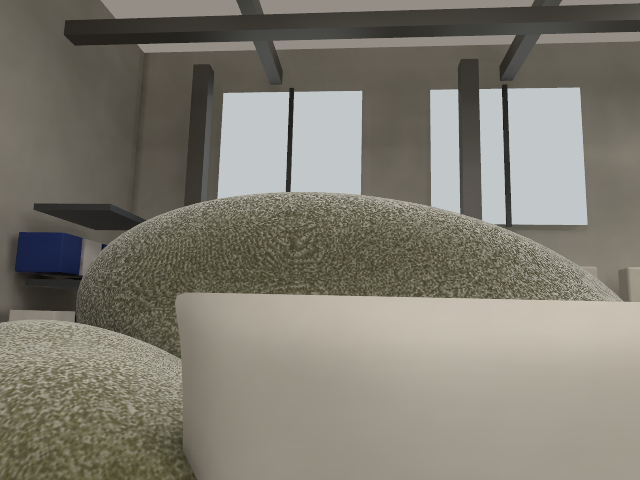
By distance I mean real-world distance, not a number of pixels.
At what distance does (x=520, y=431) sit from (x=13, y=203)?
2.513m

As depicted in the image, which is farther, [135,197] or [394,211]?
[135,197]

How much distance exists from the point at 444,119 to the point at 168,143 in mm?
1889

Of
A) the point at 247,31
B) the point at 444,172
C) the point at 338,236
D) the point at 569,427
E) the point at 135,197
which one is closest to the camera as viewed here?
the point at 569,427

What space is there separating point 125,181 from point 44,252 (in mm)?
1217

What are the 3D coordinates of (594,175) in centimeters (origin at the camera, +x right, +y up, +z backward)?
(175.7, 41.3, -325.0)

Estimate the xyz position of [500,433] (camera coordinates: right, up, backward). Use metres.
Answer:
(0.137, -0.147, -0.385)

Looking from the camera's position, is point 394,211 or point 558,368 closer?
point 558,368

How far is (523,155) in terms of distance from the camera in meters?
3.240

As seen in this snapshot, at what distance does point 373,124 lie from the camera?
343.3cm

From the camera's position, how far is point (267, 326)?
0.440 meters

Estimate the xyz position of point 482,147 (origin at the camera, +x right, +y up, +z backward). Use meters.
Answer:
(1.047, 0.596, -3.271)

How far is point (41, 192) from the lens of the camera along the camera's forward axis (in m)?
2.530

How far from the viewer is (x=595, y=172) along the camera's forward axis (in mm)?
3253

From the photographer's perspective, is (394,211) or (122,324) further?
(394,211)

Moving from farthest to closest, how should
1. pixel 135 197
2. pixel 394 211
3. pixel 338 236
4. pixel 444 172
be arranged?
pixel 135 197, pixel 444 172, pixel 394 211, pixel 338 236

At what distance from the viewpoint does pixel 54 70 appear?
2.623 m

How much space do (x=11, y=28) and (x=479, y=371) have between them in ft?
8.729

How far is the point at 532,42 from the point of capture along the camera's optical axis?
110.98 inches

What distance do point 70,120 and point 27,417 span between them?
106.48 inches

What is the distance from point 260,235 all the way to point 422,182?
8.588 ft

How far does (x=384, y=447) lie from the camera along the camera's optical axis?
0.389 metres

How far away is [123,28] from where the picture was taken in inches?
98.68
